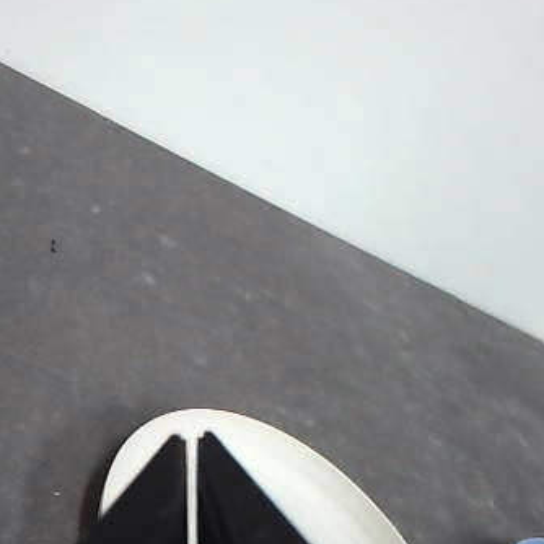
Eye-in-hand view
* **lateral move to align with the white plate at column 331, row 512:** 3 inches to the right
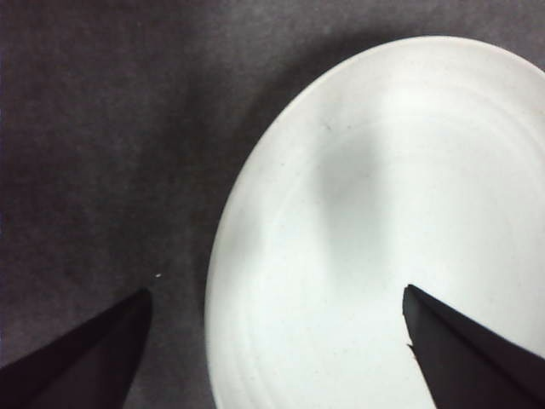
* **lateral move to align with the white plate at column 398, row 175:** 2 inches to the right
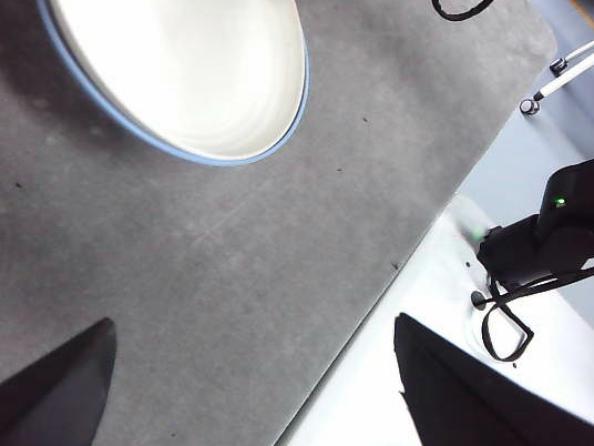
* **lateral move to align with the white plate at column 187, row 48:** 2 inches to the left
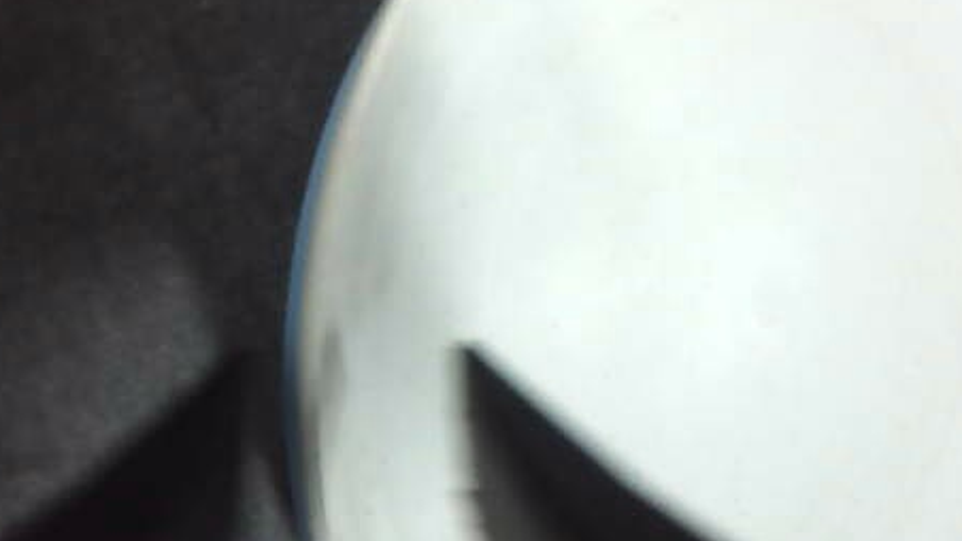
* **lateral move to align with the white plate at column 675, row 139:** 2 inches to the right
